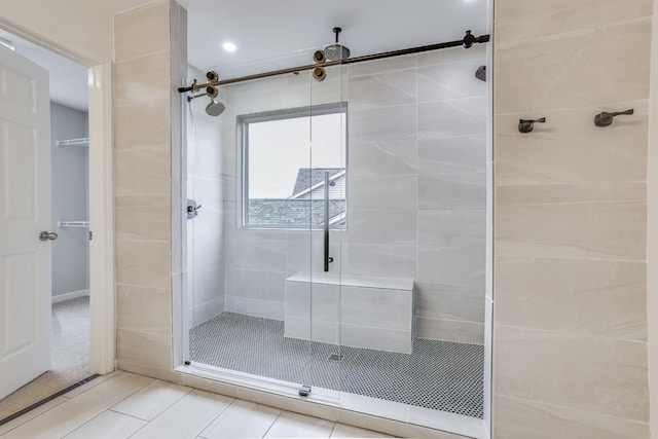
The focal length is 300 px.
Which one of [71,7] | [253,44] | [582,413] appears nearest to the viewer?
[582,413]

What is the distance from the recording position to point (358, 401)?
5.13ft

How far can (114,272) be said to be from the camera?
6.49 feet

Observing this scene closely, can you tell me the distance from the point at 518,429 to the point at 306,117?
1878 millimetres

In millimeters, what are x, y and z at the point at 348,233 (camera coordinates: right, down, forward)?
(167, 126, 2664)

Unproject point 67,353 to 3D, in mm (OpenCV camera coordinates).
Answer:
(-1923, 982, 2234)

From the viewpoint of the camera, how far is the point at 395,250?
8.49ft

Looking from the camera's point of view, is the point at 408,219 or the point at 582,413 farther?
the point at 408,219

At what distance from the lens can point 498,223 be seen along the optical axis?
1.30 m

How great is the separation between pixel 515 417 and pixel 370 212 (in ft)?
5.52

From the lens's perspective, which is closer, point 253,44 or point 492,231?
point 492,231

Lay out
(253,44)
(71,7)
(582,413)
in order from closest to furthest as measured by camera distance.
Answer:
(582,413)
(71,7)
(253,44)

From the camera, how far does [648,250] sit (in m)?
1.11

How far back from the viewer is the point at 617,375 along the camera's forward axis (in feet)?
3.77

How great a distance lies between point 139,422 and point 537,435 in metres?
1.81

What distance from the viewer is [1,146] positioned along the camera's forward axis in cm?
167

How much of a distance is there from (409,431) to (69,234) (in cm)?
437

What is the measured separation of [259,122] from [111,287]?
1.44 metres

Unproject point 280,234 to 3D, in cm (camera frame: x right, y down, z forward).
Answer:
(-33, 10, 206)

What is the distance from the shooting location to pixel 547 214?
4.04ft

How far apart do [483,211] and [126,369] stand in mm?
2756

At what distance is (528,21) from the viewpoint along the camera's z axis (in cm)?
125

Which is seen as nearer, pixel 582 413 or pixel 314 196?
pixel 582 413
